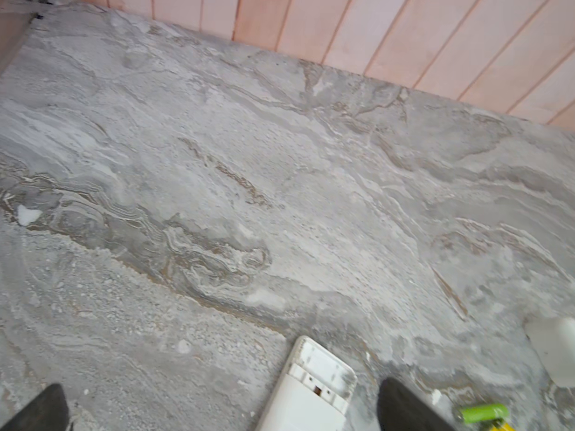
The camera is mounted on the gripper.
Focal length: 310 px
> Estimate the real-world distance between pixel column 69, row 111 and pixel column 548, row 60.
603 mm
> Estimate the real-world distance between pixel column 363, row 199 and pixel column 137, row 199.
243 mm
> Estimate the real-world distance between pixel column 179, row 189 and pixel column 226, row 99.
136 mm
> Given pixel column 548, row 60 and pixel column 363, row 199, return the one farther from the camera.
Pixel column 548, row 60
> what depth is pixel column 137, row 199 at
285 mm
